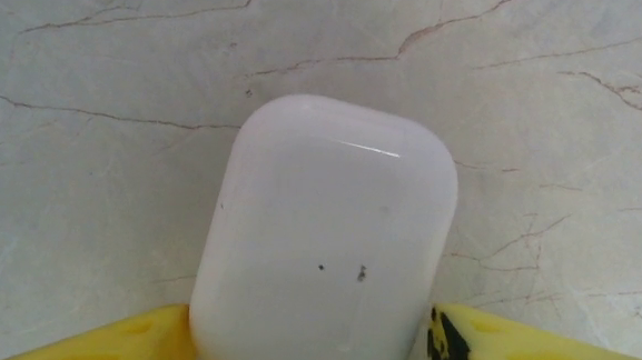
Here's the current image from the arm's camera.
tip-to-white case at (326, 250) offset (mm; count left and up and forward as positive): (-3, 22, -3)
